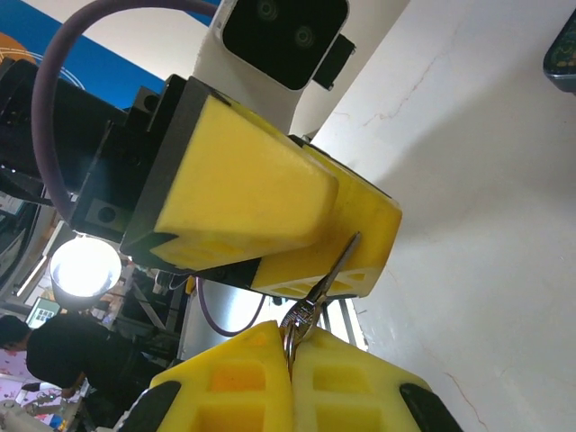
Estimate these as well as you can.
The scene depth at the key at (302, 313) is 8.9 cm.
In this image, the depth of the surface at (400, 68) is roughly 49.2 cm.
Between the surface at (434, 167) and the key at (302, 313), the distance is 29.9 cm.
